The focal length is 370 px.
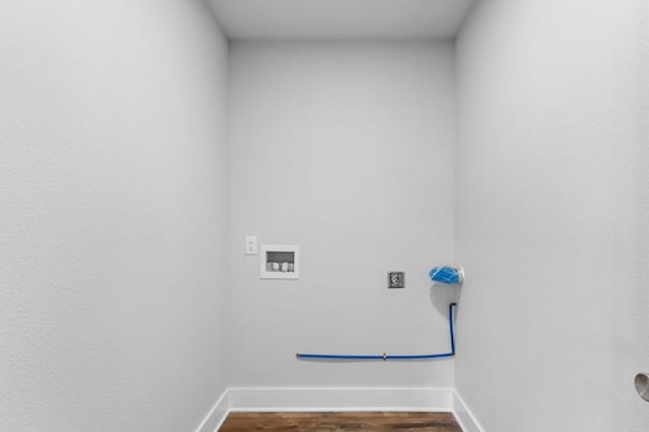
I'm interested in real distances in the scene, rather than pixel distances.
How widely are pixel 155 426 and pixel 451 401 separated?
1807 mm

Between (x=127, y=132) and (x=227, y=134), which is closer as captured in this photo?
(x=127, y=132)

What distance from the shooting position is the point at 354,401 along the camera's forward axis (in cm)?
243

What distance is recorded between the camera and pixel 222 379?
240 centimetres

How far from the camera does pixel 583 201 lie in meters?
1.09

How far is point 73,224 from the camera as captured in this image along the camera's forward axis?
1121 millimetres

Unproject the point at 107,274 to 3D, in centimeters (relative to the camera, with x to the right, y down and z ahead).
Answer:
(-71, 20, 126)

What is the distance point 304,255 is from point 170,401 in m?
1.15

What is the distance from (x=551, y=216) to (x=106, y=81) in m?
1.57

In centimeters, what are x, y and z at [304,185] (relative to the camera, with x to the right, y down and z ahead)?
(-13, -20, 253)

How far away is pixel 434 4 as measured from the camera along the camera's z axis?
2138 mm

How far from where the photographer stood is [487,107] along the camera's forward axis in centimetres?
193

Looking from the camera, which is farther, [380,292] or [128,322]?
[380,292]

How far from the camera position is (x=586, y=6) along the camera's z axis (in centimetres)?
110

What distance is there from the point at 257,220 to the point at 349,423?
142 centimetres

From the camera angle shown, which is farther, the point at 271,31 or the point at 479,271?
the point at 271,31

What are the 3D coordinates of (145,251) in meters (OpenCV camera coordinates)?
(-0.70, 0.14, 1.50)

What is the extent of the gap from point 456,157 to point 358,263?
967 millimetres

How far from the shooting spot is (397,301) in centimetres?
247

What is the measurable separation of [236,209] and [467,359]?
1.76m

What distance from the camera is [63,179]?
1.09 metres

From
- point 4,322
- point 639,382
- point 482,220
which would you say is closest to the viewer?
point 639,382

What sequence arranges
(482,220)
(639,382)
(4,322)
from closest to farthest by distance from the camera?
(639,382) → (4,322) → (482,220)
